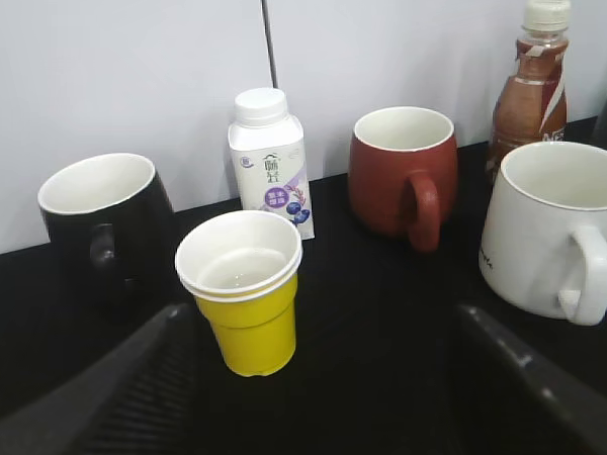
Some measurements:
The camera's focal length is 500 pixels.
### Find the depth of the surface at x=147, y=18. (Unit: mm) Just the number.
360

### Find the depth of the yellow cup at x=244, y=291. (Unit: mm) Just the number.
253

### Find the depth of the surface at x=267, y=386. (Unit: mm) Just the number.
298

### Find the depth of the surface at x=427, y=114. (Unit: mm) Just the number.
402

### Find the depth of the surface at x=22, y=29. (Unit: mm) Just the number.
343

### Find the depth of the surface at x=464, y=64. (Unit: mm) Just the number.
467

